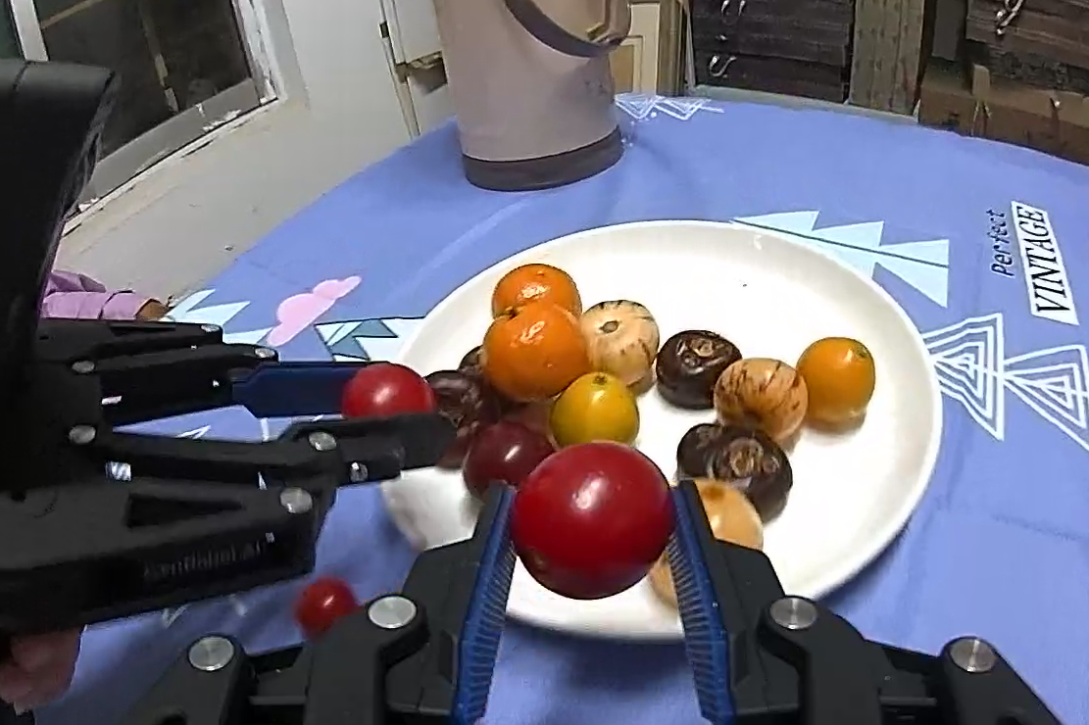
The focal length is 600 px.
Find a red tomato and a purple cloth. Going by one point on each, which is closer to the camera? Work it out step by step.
Red tomato: pixel (590, 512), depth ≈ 10.3 cm
Purple cloth: pixel (89, 296), depth ≈ 69.6 cm
Compare the depths: 10.3 < 69.6
Answer: red tomato
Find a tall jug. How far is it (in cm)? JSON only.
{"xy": [530, 22], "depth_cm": 41.7}
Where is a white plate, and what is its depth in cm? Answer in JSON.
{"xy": [770, 292], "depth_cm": 33.5}
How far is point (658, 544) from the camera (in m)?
0.107
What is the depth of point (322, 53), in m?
1.276
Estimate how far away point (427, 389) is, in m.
0.185
